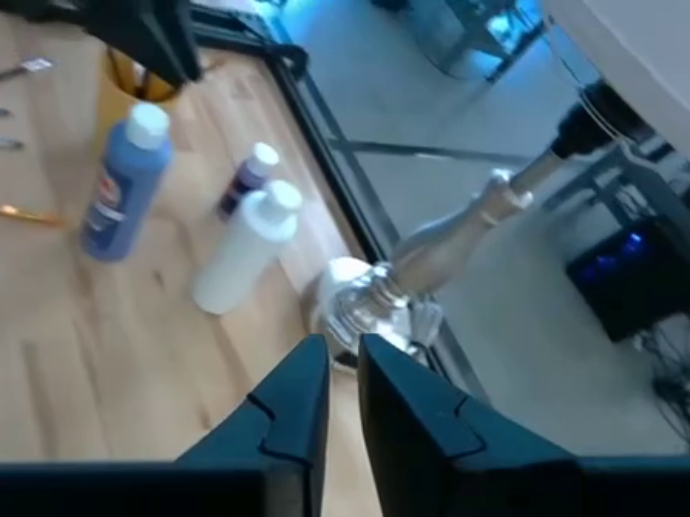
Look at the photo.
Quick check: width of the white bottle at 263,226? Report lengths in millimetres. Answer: 44 mm
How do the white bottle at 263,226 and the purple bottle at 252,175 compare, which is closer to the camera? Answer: the white bottle
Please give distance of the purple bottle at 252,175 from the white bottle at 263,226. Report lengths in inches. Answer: 5.1 in
